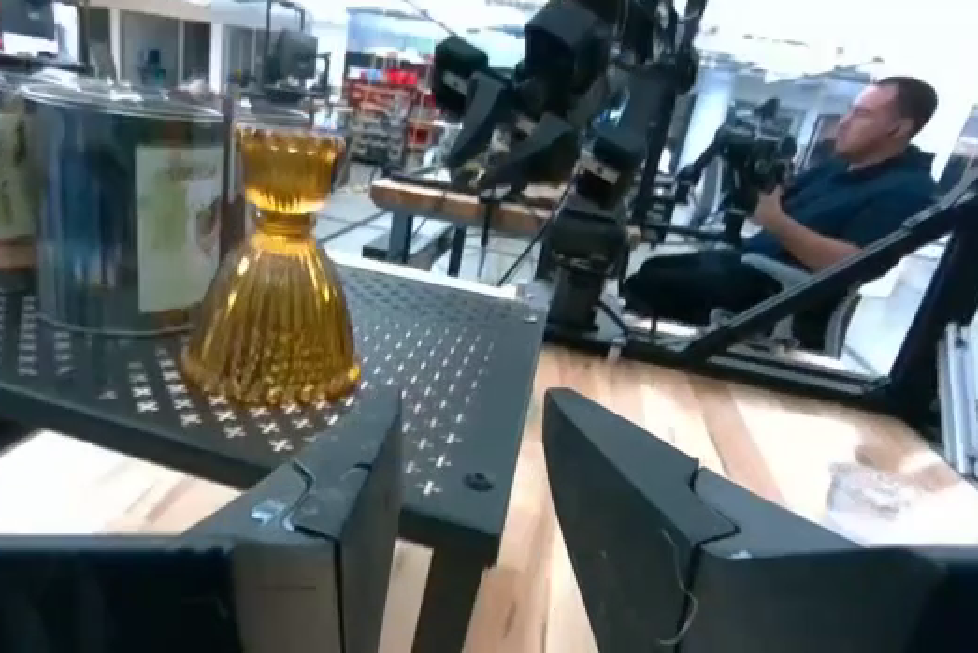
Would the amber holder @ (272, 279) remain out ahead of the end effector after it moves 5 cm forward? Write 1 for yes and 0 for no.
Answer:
1
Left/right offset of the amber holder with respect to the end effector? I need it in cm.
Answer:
Left: 6.4 cm.
